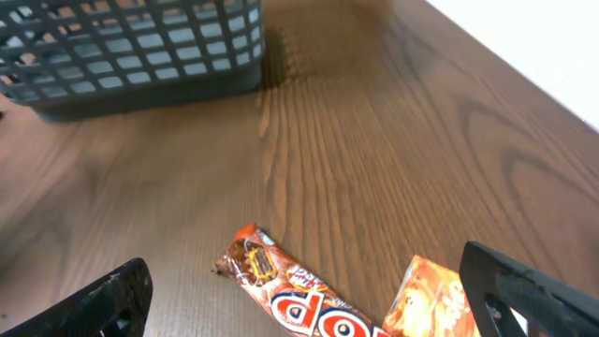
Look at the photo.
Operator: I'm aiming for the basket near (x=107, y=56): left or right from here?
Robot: left
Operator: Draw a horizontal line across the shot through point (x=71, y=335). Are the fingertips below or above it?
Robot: above
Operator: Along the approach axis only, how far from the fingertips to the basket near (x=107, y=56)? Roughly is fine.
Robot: about 11 inches
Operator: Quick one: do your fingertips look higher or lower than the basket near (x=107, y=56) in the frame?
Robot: lower
